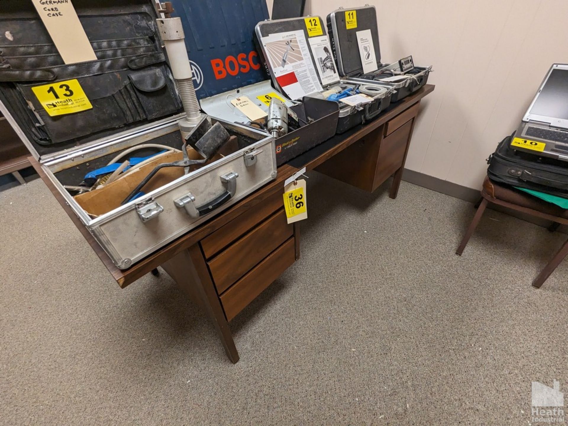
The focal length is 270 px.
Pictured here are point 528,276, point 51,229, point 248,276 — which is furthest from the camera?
point 51,229

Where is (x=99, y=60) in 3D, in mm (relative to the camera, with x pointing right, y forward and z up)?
(-501, 738, 414)

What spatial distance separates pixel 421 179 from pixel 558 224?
789mm

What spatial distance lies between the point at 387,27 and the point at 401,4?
12 centimetres

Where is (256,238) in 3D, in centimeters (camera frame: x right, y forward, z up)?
(-8, 85, -8)

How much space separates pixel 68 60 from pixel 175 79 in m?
0.25

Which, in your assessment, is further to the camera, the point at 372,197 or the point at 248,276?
the point at 372,197

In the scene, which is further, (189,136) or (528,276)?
(528,276)

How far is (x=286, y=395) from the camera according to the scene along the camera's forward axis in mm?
996

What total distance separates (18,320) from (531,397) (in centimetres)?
214

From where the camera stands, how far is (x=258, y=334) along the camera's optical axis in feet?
3.85

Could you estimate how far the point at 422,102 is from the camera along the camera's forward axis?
1701 millimetres

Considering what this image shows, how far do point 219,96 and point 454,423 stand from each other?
1421 mm

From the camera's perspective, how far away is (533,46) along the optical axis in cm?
127

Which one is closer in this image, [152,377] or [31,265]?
[152,377]

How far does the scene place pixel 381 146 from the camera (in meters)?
1.32

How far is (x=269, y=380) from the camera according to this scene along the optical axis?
3.39 ft

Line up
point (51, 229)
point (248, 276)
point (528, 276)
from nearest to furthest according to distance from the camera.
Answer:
point (248, 276) < point (528, 276) < point (51, 229)

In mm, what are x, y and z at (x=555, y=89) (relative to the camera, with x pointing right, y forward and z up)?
(1150, 1151, 523)

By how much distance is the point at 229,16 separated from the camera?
1.03 metres

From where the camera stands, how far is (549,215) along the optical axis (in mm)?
1096

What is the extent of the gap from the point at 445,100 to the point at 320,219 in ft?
3.35

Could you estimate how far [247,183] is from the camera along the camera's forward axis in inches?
27.3
